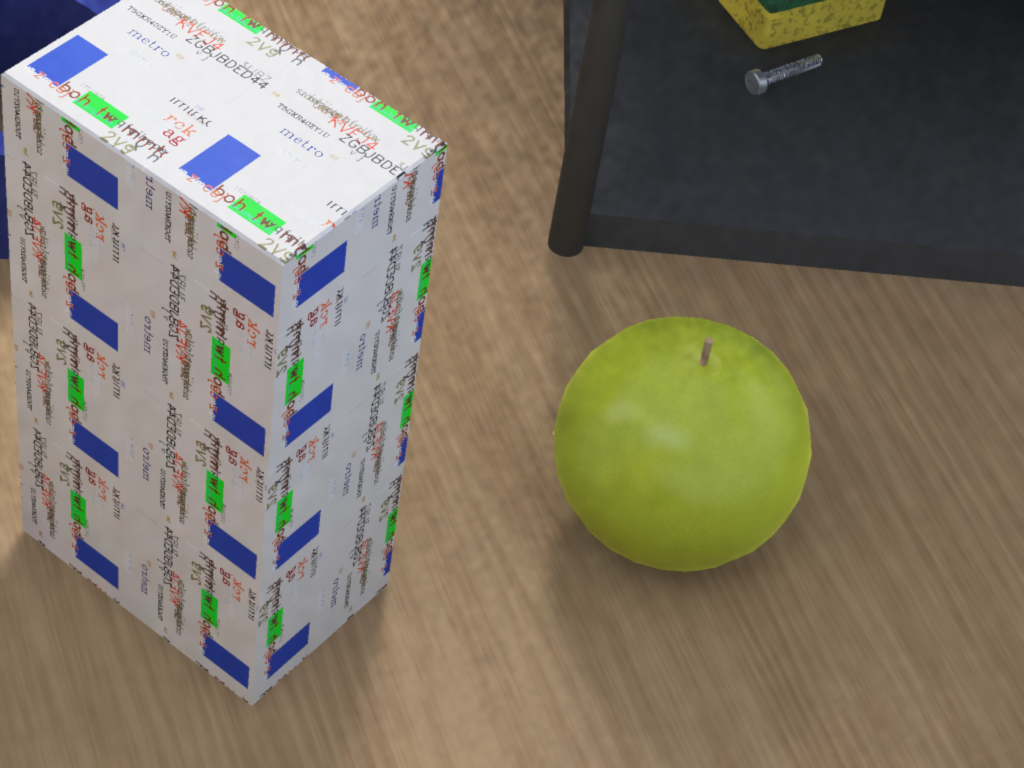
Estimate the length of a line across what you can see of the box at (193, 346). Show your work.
Actual size ≈ 11.3 cm
Opposite edges: (13, 322), (415, 377)
Apparent size = √((415 − 13)² + (377 − 322)²) = 406 px
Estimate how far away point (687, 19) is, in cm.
92.2
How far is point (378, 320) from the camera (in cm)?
63.0
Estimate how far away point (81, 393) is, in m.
0.667
